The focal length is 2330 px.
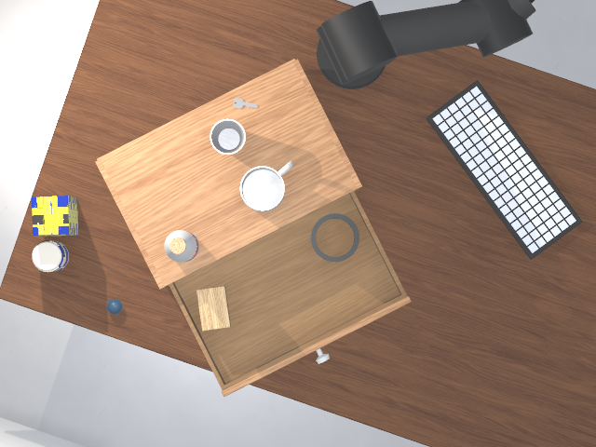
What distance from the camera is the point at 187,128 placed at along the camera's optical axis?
4519 millimetres

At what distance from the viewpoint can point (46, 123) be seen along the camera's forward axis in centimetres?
534.5

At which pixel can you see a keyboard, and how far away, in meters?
[504, 169], 4.725 meters

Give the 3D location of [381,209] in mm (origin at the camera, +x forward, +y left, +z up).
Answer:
(4738, -169, 29)

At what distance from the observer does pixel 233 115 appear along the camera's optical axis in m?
4.519

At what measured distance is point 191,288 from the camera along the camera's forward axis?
15.146ft

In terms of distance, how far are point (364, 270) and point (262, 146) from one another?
0.330 metres

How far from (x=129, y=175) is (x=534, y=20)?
1.257m

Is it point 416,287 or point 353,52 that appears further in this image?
point 416,287

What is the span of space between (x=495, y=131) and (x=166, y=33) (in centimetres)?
69.8

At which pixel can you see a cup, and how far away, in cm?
[227, 136], 451.5 cm

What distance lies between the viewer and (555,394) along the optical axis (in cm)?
473.2

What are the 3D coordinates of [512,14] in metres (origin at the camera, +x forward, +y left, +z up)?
(4.571, -0.420, 0.409)

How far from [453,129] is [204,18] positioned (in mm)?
555

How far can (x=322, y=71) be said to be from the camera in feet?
15.453

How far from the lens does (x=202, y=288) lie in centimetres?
461.6

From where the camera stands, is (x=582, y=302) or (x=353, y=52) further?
(x=582, y=302)

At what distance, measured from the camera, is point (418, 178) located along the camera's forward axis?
4.739 metres
